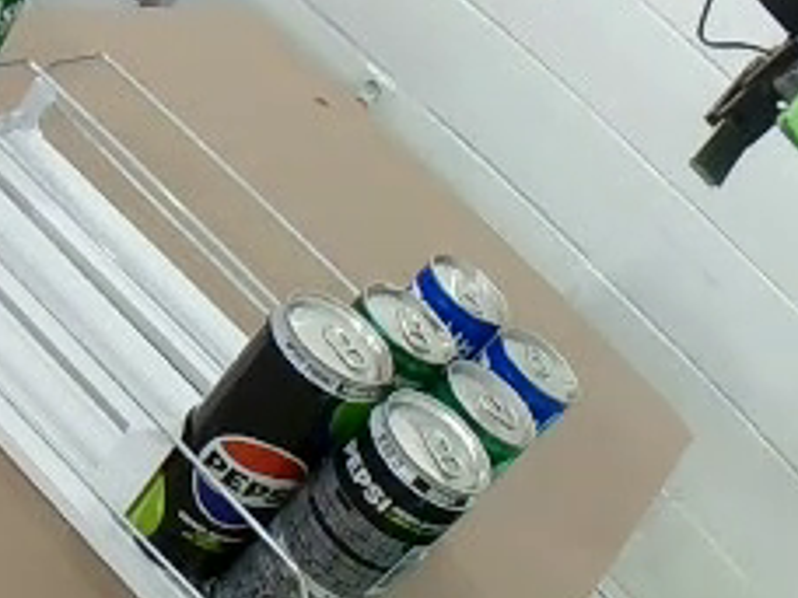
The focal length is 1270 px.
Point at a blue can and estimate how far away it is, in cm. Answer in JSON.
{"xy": [547, 382], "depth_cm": 62.3}
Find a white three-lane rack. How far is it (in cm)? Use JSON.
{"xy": [12, 225], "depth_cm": 69.7}
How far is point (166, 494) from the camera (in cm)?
54.8
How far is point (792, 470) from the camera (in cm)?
192.0
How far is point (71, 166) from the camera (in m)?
0.786
